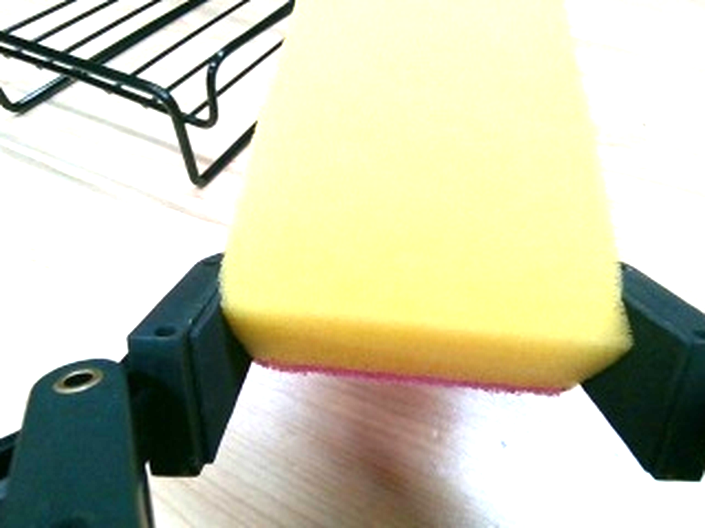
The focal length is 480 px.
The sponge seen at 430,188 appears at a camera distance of 8.0 centimeters.
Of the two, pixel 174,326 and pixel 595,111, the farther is pixel 595,111.
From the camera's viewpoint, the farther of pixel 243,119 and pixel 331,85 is pixel 243,119.
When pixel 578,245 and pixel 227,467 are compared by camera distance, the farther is pixel 227,467.
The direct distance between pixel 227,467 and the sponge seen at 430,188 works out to 10.0 centimeters.
